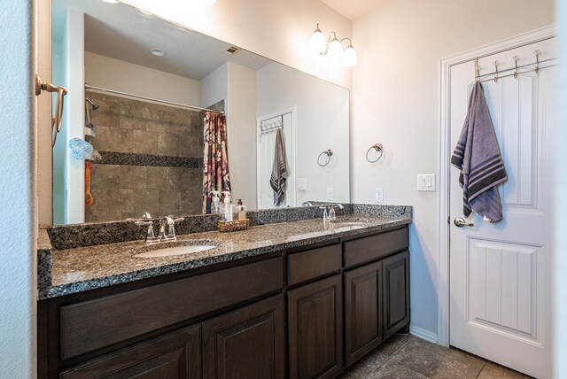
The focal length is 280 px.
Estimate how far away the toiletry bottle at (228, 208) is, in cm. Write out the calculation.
Edge pixels: (228, 191), (228, 221)
Physical span ≈ 18.3 cm
Span in the image = 221 - 191 = 30 px
Depth = focal length * physical span / span in the image = 280 * 18.3 / 30 = 170.8 cm
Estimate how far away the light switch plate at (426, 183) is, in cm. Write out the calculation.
Edge pixels: (417, 182), (435, 182)
Physical span ≈ 13.9 cm
Span in the image = 435 - 417 = 18 px
Depth = focal length * physical span / span in the image = 280 * 13.9 / 18 = 216.2 cm
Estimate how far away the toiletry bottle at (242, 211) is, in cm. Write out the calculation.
Edge pixels: (240, 198), (241, 221)
Physical span ≈ 14.2 cm
Span in the image = sqrt((241 - 240)^2 + (221 - 198)^2) = 23 px
Depth = focal length * physical span / span in the image = 280 * 14.2 / 23 = 172.9 cm
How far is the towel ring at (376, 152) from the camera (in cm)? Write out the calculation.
Edge pixels: (374, 143), (374, 163)
Physical span ≈ 16.8 cm
Span in the image = 163 - 143 = 20 px
Depth = focal length * physical span / span in the image = 280 * 16.8 / 20 = 235.2 cm
